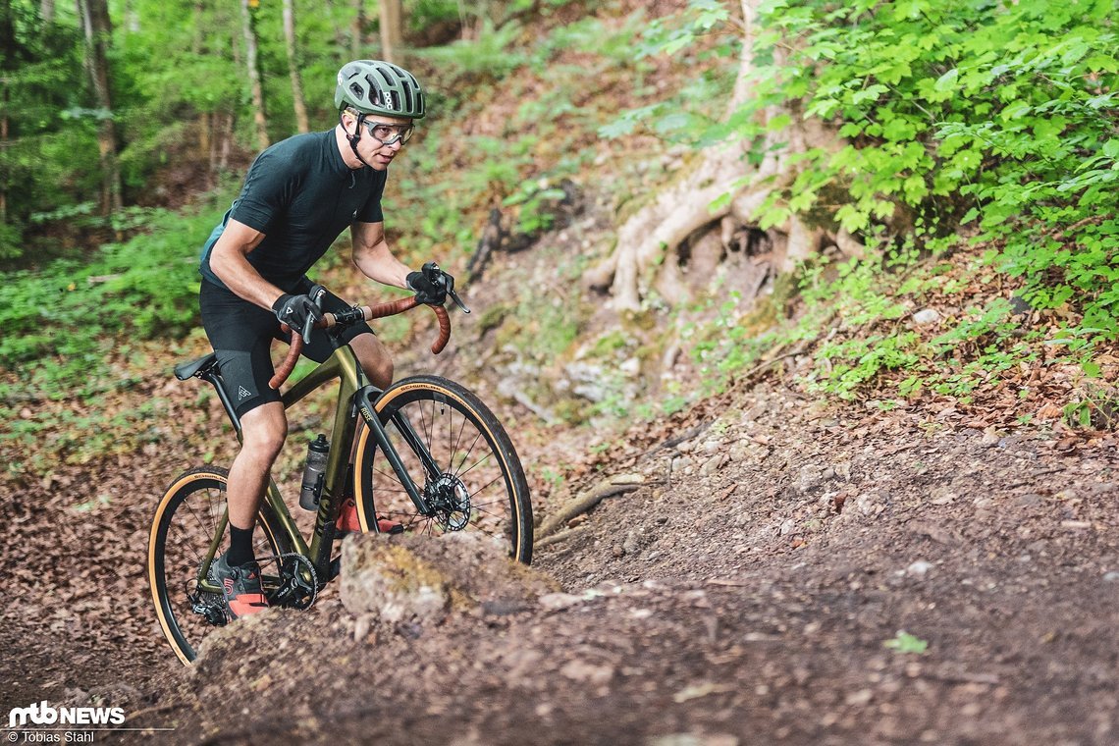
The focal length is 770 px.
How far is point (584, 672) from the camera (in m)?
2.365
